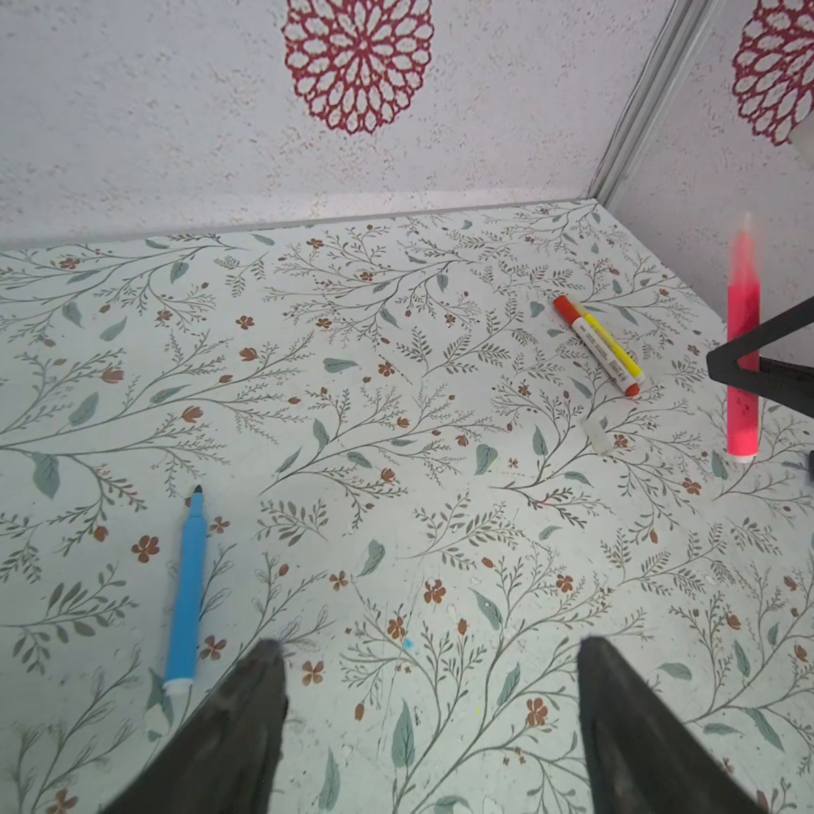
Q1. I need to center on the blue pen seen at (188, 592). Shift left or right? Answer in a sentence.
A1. Horizontally, the blue pen seen at (188, 592) is offset from the gripper to the left.

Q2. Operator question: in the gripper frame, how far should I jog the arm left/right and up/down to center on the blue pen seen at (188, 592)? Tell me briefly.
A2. The gripper should go 0.151 m left and 0.139 m down.

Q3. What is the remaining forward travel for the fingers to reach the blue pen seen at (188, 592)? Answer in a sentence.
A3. Moving straight along its axis, the tool tip reaches the level of the blue pen seen at (188, 592) after 0.145 m.

